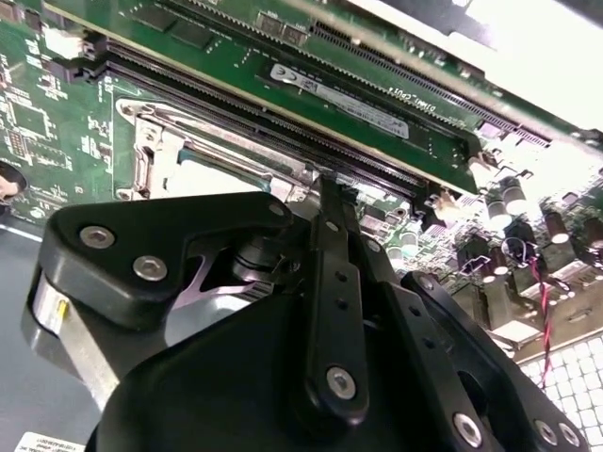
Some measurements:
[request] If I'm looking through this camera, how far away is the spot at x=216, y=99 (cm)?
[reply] That's 14.4 cm.
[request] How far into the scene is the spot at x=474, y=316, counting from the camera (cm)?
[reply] 18.5 cm, roughly.
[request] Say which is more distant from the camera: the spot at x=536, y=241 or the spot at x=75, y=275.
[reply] The spot at x=536, y=241 lies farther out.
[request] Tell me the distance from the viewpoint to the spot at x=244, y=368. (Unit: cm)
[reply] The camera is 6.6 cm from the spot at x=244, y=368.
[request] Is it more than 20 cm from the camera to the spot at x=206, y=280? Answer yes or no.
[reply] No.
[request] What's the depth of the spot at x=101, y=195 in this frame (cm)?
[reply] 19.9 cm from the camera.
